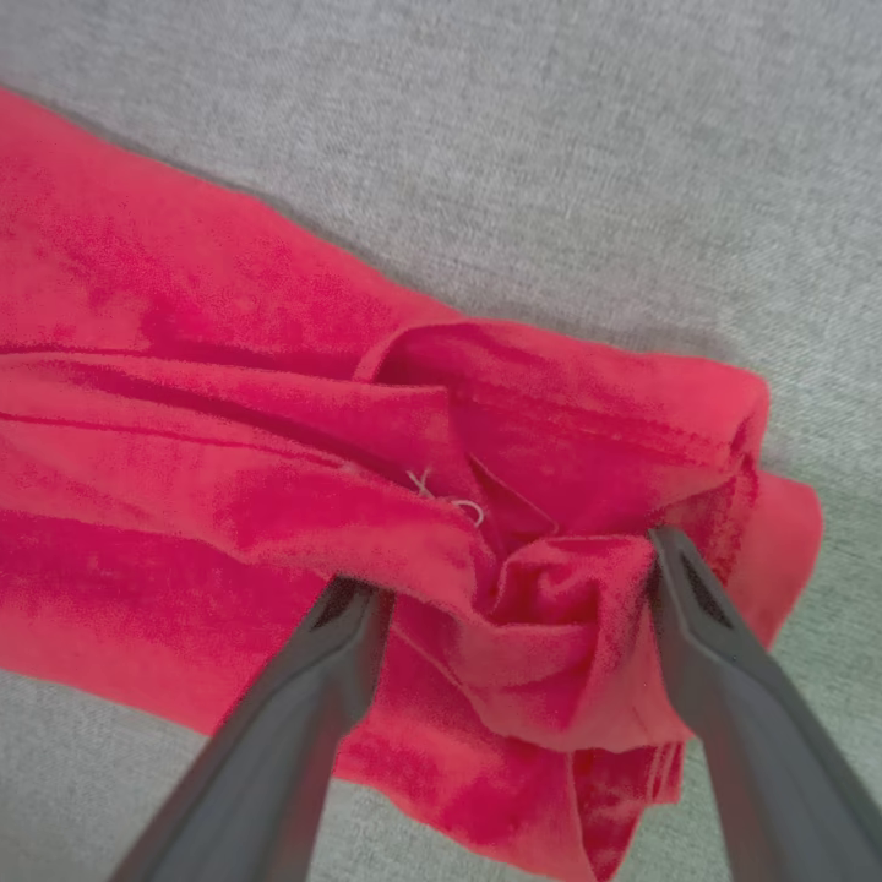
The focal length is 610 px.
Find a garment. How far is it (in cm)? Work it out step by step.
Pixel: (101, 414)
Endpoints: (110, 698), (292, 225)
Size in the image = sqrt((292 - 110)**2 + (698 - 225)**2) = 507 px
True size ~ 10.6 cm
Distance from the camera = focal length * true size / size in the image = 610 * 10.6 / 507 = 12.8 cm
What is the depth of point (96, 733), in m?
0.14
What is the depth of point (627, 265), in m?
0.12
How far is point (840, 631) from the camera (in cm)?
12.3
